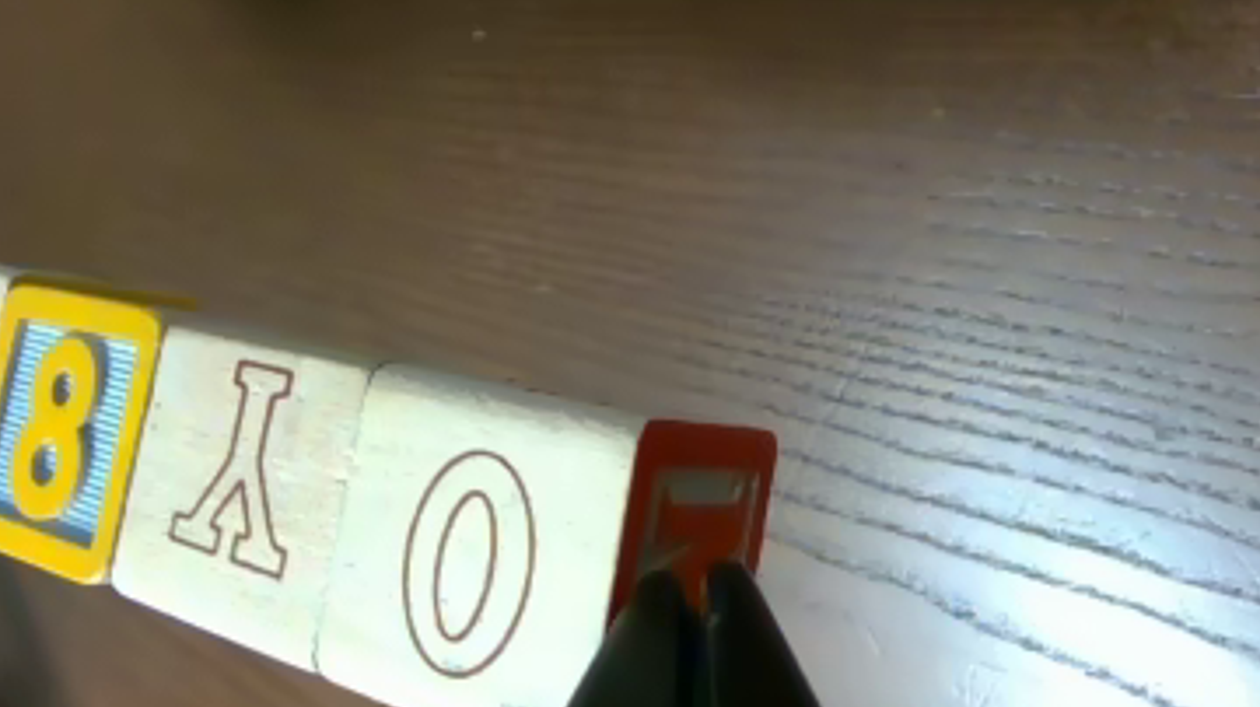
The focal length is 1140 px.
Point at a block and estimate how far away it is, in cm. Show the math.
Position in the image: (257, 393)
Edges: (211, 631), (275, 336)
Size in the image = √((275 − 211)² + (631 − 336)²) = 302 px
Actual size ≈ 3.1 cm
Depth = focal length × actual size / size in the image = 1140 × 3.1 / 302 = 11.7 cm
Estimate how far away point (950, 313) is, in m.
0.20
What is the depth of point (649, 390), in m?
0.24
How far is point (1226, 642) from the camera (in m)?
0.18
